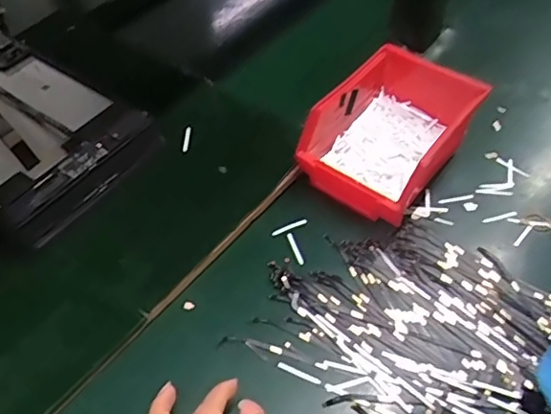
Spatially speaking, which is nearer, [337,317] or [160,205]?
[337,317]

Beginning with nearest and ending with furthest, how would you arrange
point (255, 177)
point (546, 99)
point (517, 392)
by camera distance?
point (517, 392), point (255, 177), point (546, 99)

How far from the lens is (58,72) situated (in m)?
0.557

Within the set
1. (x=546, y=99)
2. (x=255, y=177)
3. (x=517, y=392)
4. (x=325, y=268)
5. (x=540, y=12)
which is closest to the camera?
(x=517, y=392)

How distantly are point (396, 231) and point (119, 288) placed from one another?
23.4cm

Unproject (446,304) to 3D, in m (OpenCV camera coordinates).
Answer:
(0.131, 0.074, 0.438)

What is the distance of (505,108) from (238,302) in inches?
13.64

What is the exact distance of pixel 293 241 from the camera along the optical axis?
0.476 m

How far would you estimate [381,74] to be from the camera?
1.791 feet

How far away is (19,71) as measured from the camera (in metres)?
0.558

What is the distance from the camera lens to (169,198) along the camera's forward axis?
0.502 m

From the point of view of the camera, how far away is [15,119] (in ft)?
1.669

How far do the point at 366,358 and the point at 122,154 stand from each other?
27.5 centimetres

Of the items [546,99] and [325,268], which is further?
[546,99]

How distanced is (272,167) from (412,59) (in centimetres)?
16.0

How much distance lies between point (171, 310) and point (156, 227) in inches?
3.38

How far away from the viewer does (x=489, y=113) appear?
0.574 m

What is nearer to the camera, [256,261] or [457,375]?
[457,375]

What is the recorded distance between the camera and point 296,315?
1.413 ft

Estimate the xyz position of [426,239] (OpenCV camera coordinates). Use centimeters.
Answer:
(12.6, 2.7, 47.8)

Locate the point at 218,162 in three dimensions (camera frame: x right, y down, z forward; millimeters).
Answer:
(-54, -42, 529)

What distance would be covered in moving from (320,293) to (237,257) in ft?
0.240

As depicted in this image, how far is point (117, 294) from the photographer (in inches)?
17.78
